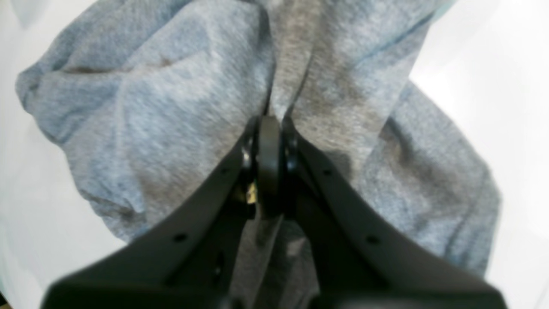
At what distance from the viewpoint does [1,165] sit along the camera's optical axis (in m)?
0.245

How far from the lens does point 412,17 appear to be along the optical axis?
0.392 feet

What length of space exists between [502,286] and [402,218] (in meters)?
0.065

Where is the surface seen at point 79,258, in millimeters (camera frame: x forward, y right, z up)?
(210, -177, -93)

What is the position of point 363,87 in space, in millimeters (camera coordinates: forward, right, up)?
(122, 46, 35)

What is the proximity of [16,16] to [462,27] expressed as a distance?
0.392 meters

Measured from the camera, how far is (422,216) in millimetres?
121

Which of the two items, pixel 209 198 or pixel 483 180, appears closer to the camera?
pixel 209 198

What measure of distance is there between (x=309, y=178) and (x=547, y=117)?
13.0 centimetres

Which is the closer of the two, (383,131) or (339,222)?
(339,222)

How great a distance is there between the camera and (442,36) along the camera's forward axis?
12.7 centimetres

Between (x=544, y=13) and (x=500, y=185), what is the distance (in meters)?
0.089

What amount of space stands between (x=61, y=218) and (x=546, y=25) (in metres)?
0.372

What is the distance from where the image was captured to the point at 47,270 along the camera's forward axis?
22.3cm

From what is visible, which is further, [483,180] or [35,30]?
[35,30]

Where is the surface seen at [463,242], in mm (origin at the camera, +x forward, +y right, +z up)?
(122, 99, -46)

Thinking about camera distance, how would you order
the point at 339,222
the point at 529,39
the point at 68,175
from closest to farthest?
the point at 339,222
the point at 529,39
the point at 68,175

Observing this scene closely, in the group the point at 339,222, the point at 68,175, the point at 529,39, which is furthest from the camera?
the point at 68,175

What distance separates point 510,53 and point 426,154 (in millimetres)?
66

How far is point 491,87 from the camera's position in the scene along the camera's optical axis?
120mm

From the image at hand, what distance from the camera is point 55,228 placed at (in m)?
0.220

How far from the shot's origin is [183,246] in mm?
54

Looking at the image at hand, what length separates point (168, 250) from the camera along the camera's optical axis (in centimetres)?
5.3
